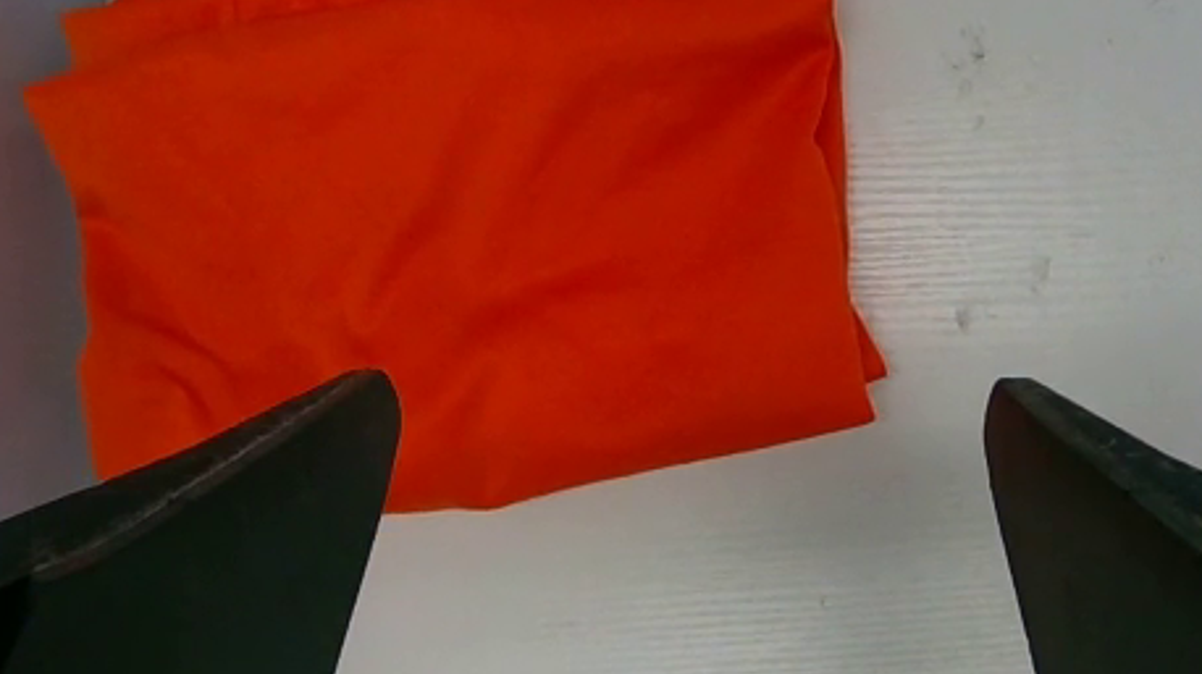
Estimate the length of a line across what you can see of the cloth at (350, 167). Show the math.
True span ≈ 24.6 cm
Edge pixels: (79, 218), (837, 76)
Span in pixels = √((837 − 79)² + (218 − 76)²) = 771 px
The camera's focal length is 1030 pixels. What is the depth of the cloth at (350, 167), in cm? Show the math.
Depth = focal length × true span / span in pixels = 1030 × 24.6 / 771 = 32.9 cm
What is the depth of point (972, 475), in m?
0.324
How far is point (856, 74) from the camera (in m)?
0.335
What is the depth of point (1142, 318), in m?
0.318
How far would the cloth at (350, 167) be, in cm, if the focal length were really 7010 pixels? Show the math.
Depth = focal length × true span / span in pixels = 7010 × 24.6 / 771 = 223.7 cm
